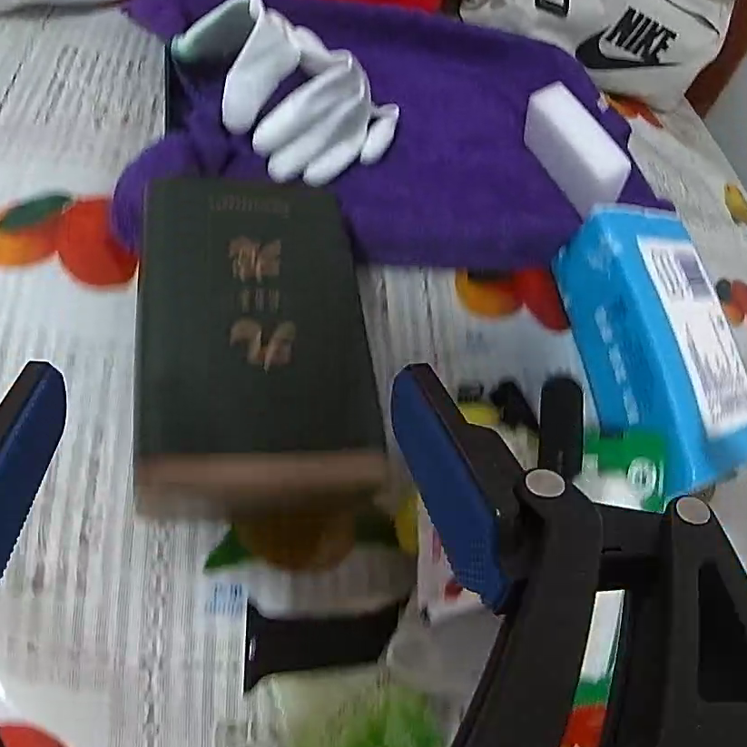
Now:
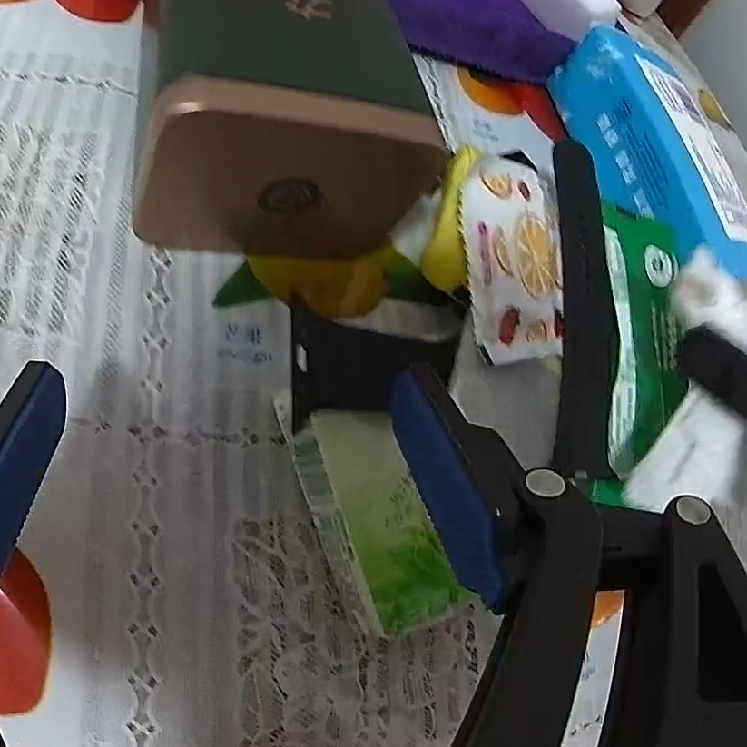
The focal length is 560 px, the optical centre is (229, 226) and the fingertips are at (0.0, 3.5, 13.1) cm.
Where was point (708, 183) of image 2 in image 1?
[697, 380]
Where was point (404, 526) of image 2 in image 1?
[337, 743]
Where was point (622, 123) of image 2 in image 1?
[617, 320]
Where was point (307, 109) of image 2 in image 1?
[256, 473]
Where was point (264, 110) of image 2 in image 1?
[219, 481]
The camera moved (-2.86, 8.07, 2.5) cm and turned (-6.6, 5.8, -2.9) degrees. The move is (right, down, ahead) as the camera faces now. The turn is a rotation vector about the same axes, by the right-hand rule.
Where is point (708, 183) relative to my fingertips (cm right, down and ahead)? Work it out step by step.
Match in image 1: (697, 380)
Lens distortion: too large to triangulate
Depth ≈ 19.2 cm
Right of the camera ≈ 22.8 cm
Down from the camera ≈ -2.1 cm
Offset = (right, down, depth) - fingertips = (22.8, -2.1, 19.2) - (0.0, 3.5, 13.1) = (22.8, -5.6, 6.1) cm
Would closing now pinch that exact spot? no
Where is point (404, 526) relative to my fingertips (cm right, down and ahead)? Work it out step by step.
Match in image 1: (337, 743)
Lens distortion: too large to triangulate
Depth ≈ 11.7 cm
Right of the camera ≈ 4.3 cm
Down from the camera ≈ 7.3 cm
Offset = (right, down, depth) - fingertips = (4.3, 7.3, 11.7) - (0.0, 3.5, 13.1) = (4.3, 3.8, -1.4) cm
Would closing now pinch that exact spot? no
